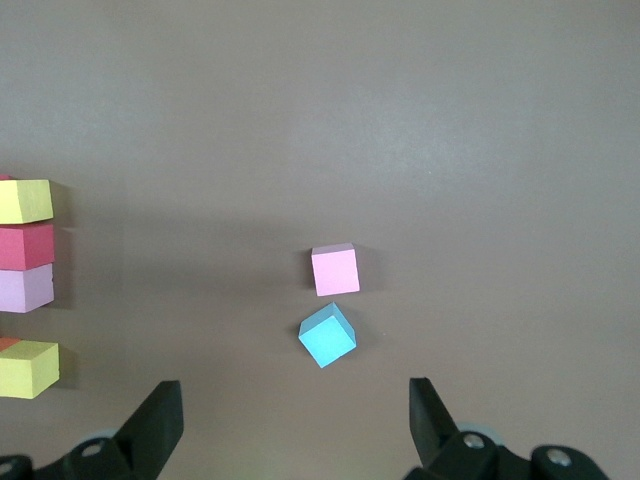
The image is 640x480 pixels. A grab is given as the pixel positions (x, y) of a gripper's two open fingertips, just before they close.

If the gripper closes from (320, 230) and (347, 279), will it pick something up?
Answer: No

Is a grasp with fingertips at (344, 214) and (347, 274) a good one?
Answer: No

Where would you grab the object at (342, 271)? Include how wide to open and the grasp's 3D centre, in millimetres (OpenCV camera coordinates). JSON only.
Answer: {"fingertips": [[308, 271], [362, 264]], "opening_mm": 79, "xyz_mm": [19, 38, 562]}

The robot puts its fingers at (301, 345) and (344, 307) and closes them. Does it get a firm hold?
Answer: Yes

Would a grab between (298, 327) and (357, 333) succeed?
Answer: Yes

